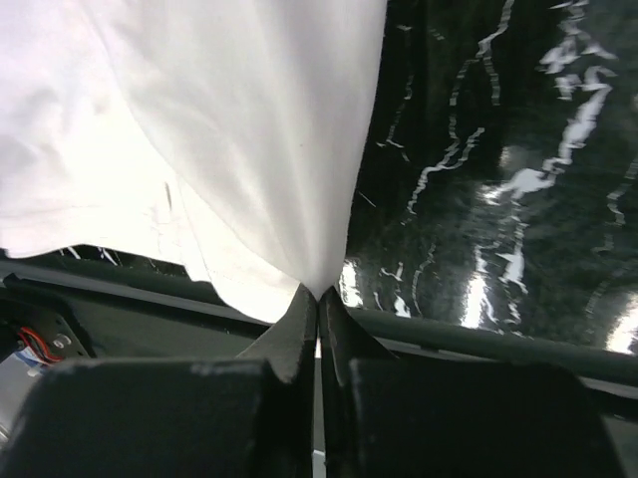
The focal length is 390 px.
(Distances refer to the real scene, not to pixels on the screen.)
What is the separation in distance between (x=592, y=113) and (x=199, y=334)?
0.250m

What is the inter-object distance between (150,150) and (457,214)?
0.461 feet

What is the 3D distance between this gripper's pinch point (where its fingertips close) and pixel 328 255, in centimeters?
1.6

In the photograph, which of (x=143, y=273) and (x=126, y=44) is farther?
(x=143, y=273)

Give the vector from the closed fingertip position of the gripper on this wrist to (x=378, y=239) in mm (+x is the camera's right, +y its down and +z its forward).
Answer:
(27, -21, 27)

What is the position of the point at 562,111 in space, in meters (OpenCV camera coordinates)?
(0.077, -0.042, 0.123)

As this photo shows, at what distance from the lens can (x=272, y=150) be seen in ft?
0.493

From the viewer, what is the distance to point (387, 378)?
3.3 centimetres

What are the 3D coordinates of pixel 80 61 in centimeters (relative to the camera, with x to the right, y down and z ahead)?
(-10.6, -8.0, 16.9)

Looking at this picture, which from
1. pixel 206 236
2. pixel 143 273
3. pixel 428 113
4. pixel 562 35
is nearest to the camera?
pixel 562 35

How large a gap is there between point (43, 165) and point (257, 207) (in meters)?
0.130

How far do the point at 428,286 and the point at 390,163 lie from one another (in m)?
0.063

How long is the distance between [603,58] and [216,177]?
0.466 feet

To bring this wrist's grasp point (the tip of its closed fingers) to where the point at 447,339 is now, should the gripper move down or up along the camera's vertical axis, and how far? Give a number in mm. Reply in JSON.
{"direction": "down", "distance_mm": 30}

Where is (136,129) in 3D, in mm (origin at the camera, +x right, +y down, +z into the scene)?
(-86, -52, 178)

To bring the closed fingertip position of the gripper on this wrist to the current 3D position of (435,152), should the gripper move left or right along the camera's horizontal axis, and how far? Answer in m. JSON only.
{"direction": "right", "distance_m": 0.043}

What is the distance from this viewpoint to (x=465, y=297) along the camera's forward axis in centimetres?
17.8

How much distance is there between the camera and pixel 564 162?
0.432 feet

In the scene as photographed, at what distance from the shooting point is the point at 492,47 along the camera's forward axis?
0.120 meters

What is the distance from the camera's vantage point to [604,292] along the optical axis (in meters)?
0.154

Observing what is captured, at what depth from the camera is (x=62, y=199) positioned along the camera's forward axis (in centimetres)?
21.4

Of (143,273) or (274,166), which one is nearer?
(274,166)

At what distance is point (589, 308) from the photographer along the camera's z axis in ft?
0.524

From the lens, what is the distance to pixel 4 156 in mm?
206

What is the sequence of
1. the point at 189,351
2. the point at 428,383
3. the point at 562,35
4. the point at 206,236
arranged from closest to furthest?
the point at 428,383 < the point at 562,35 < the point at 206,236 < the point at 189,351

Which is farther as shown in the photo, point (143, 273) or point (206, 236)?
point (143, 273)
